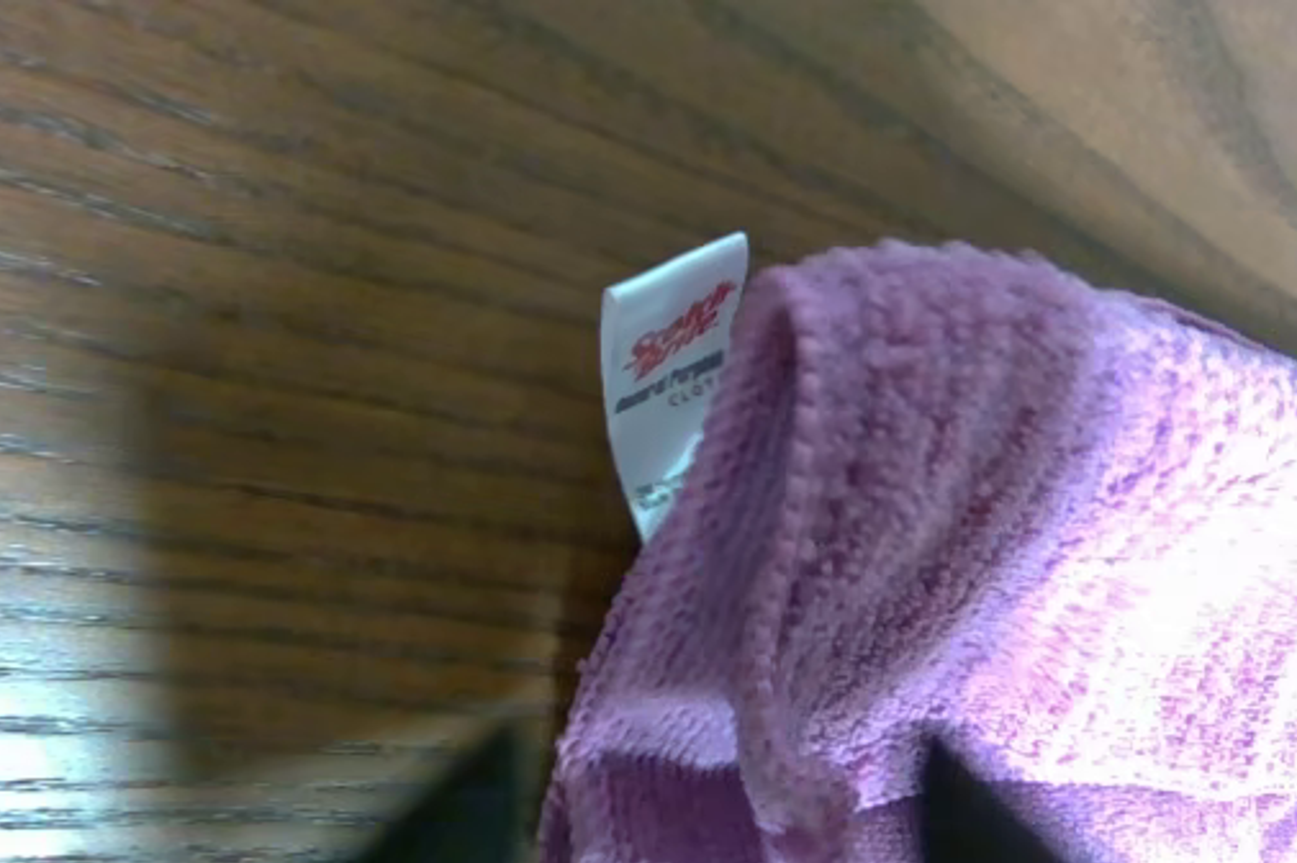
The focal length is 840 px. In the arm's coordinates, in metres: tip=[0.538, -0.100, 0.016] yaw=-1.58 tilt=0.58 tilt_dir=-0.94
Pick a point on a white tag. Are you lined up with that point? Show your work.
White tag: at (671, 306)
Where the gripper would land: (681, 740)
Gap right in the picture ≈ 0.006 m
Gap up in the picture ≈ 0.052 m
Picture right, in the arm's axes = (cos(yaw), sin(yaw)) = (cos(-1.58), sin(-1.58)) = (-0.009, -1.000)
Picture up, in the arm's axes = (-sin(yaw), cos(yaw)) = (1.000, -0.009)
Move = gap right × picture right + gap up × picture up = 0.006 × (-0.009, -1.000) + 0.052 × (1.000, -0.009) = (0.052, -0.006) m
Goal = tip + move = (0.538, -0.100) + (0.052, -0.006) = (0.590, -0.106) m
Distance to move = √(0.052² + (-0.006)²) = 0.052 m
Lined up (within 0.02 m)? 0.052 ≥ 0.02, so no
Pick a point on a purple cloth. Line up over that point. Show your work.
Purple cloth: at (1082, 540)
Where the gripper would land: (681, 740)
Gap right in the picture ≈ 0.065 m
Gap up in the picture ≈ 0.020 m
Picture right, in the arm's axes = (cos(yaw), sin(yaw)) = (cos(-1.58), sin(-1.58)) = (-0.009, -1.000)
Picture up, in the arm's axes = (-sin(yaw), cos(yaw)) = (1.000, -0.009)
Move = gap right × picture right + gap up × picture up = 0.065 × (-0.009, -1.000) + 0.020 × (1.000, -0.009) = (0.019, -0.065) m
Goal = tip + move = (0.538, -0.100) + (0.019, -0.065) = (0.557, -0.165) m
Distance to move = √(0.019² + (-0.065)²) = 0.068 m
Lined up before the move (within 0.02 m)? 0.068 ≥ 0.02, so no
